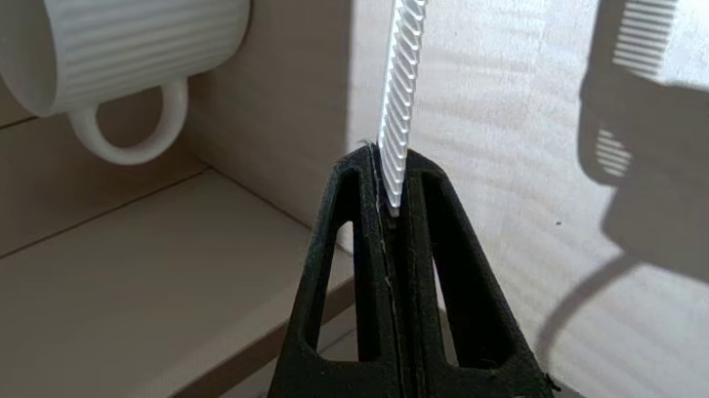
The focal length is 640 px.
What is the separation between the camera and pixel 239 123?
336 millimetres

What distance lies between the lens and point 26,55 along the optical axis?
27.0 cm

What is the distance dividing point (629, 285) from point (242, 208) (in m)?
0.199

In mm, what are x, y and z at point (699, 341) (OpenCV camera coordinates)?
(109, 45, 204)

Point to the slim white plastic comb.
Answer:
(409,15)

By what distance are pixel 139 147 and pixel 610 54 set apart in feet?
0.704

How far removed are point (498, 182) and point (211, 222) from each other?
0.161 m

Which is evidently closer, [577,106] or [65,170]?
[577,106]

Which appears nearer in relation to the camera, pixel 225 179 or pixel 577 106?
pixel 577 106

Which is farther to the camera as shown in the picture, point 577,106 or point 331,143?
point 331,143

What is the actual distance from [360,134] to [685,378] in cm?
15.1

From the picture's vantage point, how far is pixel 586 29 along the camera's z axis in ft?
0.626

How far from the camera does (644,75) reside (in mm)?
184

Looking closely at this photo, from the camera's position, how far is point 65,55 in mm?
236

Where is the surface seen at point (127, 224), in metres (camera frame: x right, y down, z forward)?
(-0.117, 0.013, 0.326)

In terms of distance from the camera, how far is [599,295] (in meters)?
0.222

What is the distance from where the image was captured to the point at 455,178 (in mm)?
246

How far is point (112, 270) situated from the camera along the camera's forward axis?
29.5 centimetres
